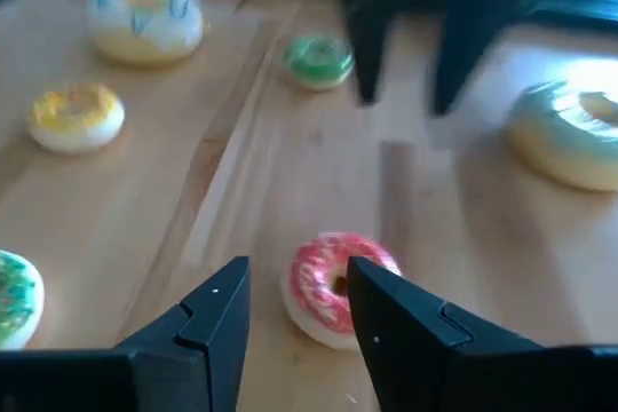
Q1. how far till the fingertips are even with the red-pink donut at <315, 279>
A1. about 26 millimetres

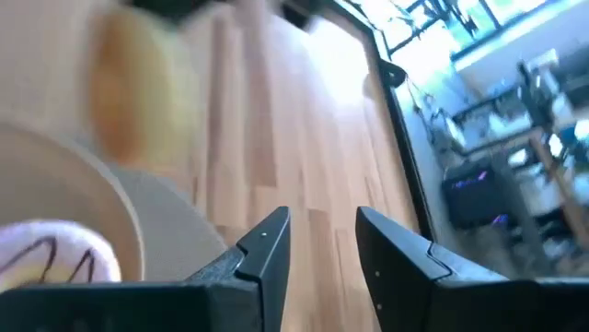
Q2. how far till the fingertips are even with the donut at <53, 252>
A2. about 44 millimetres

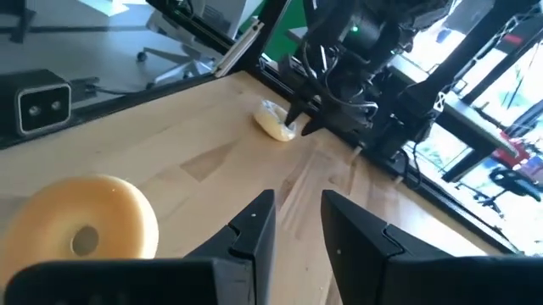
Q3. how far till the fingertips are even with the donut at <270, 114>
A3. about 341 millimetres

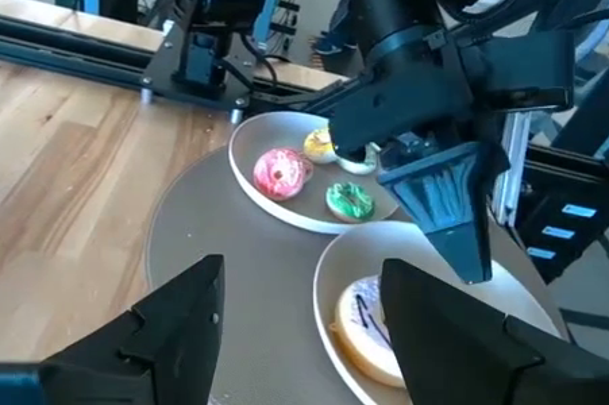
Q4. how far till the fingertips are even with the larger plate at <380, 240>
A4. about 270 millimetres

